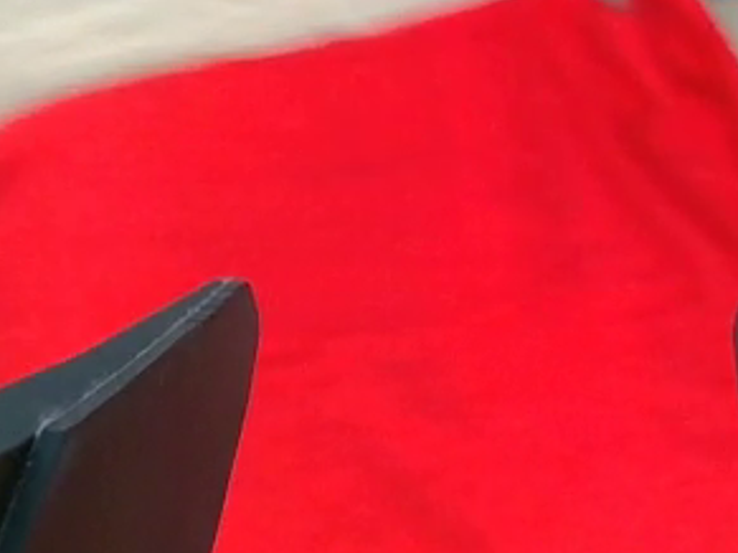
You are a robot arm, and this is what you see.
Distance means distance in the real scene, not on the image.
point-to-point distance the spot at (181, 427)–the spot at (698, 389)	9.4 inches
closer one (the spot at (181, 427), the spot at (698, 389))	the spot at (181, 427)
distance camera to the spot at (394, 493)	14.0 inches
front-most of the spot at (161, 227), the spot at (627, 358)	the spot at (627, 358)
